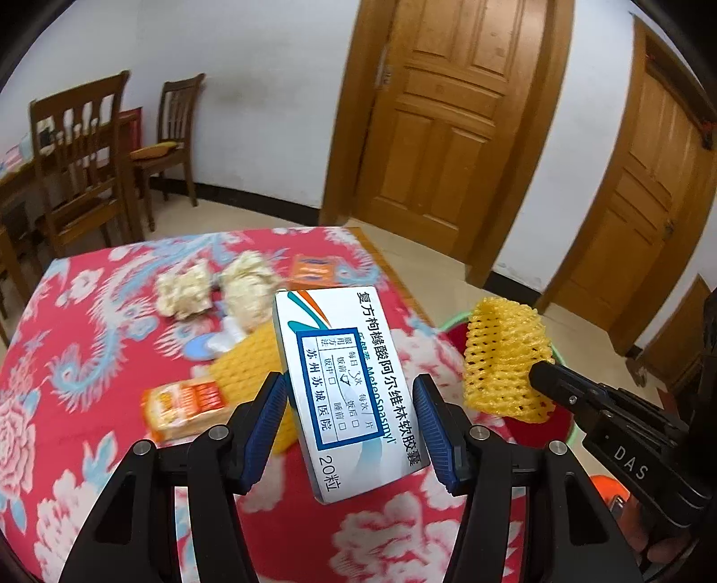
The distance separating the surface at (335, 456) and the surface at (130, 402) is roughly 20.1 centimeters.
The segment joining the surface at (282, 145) and the surface at (378, 119) has a length of 55.4 centimeters.
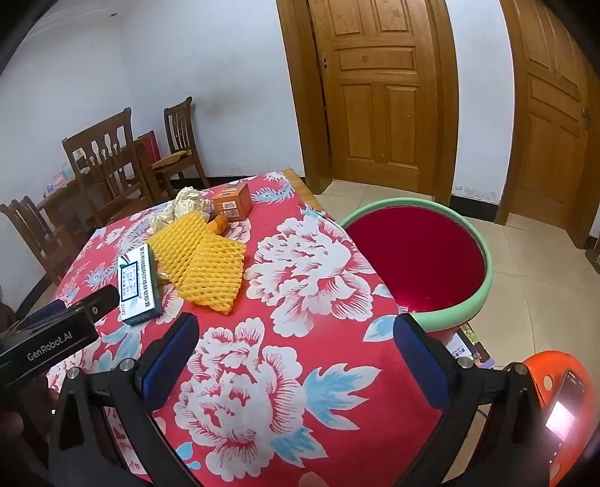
The distance separating the surface at (356, 267) and the surface at (340, 135) is roughly 155.7 centimeters.
The segment joining the surface at (184, 347) and the surface at (327, 64) has a length of 174.3 centimeters.
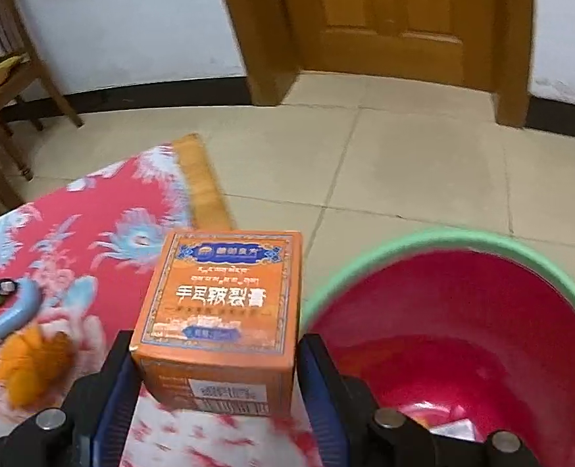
The distance separating the surface at (230, 94) and the surface at (151, 168) is roughly 121.7 centimeters.
The segment joining the surface at (414, 264) and the surface at (50, 419) has a length of 26.7 centimeters.
